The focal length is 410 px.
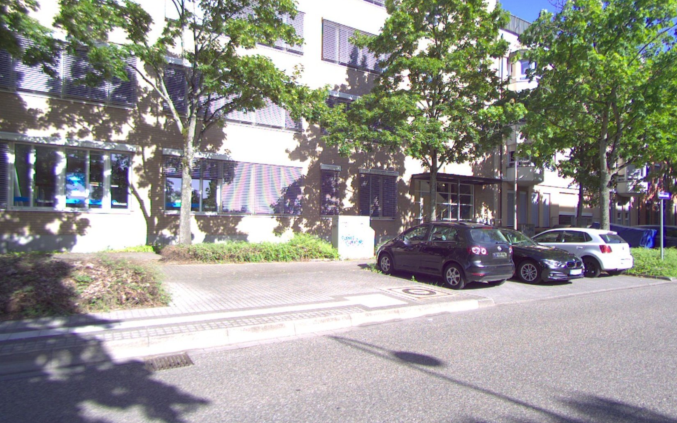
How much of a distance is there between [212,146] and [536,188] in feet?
78.1

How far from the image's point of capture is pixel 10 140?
45.9 ft

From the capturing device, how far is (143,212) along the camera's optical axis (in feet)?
53.0

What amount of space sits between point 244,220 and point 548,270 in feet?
41.0

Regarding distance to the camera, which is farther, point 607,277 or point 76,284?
point 607,277

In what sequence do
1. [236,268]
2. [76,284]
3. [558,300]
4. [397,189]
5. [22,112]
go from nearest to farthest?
[76,284] → [558,300] → [236,268] → [22,112] → [397,189]

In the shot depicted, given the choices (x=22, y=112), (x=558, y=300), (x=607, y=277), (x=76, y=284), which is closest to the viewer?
(x=76, y=284)

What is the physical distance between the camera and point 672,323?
6430 millimetres

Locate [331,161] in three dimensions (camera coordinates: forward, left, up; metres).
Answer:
(20.96, 0.38, 2.50)

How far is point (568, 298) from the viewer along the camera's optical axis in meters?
8.86

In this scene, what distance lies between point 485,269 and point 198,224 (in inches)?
482

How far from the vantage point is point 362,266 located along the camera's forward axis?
1194 cm

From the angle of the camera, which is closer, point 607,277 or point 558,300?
point 558,300

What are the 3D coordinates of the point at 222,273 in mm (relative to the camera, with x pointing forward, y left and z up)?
(9710, 2819, -1452)

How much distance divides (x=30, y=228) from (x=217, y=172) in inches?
280

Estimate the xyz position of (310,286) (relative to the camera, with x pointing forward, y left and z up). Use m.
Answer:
(8.11, 0.56, -1.45)

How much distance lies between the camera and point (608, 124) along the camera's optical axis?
1685cm

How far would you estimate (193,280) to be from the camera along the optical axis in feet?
28.2

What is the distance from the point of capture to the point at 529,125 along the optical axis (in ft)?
47.4

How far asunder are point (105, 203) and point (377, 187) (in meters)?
13.2

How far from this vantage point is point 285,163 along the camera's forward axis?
19.6 m

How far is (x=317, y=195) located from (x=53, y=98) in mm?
11580

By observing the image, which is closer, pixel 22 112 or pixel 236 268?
pixel 236 268
